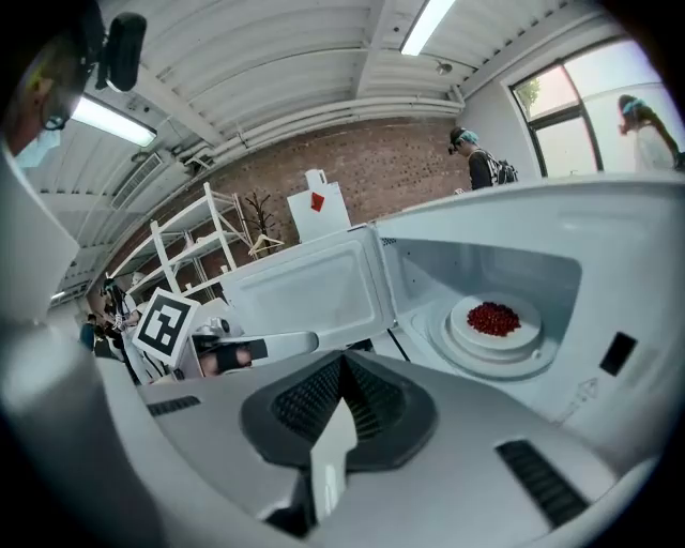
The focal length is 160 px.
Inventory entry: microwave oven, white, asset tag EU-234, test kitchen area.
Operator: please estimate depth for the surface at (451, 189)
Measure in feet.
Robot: It's about 6.1 ft away.
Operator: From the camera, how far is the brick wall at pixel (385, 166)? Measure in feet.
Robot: I'd say 5.8 ft.
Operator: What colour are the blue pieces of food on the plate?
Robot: They're red, not blue
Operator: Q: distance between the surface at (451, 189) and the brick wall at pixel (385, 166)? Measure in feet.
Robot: Looks like 3.3 ft.
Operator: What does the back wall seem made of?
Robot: Brick
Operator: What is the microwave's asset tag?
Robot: EU-234
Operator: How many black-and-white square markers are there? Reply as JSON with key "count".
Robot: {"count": 1}
